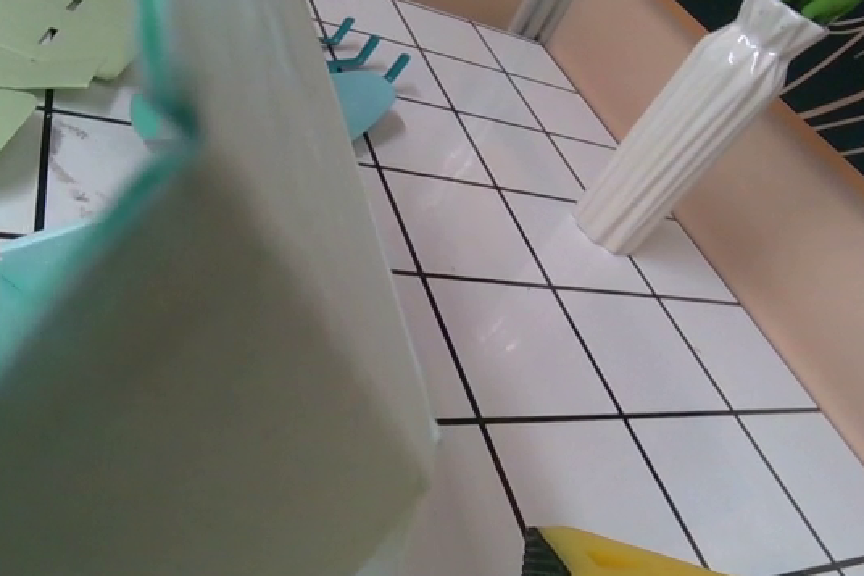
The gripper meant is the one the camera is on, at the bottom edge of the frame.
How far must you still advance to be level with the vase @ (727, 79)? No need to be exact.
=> around 34 centimeters
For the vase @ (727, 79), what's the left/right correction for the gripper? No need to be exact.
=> 21 centimeters right
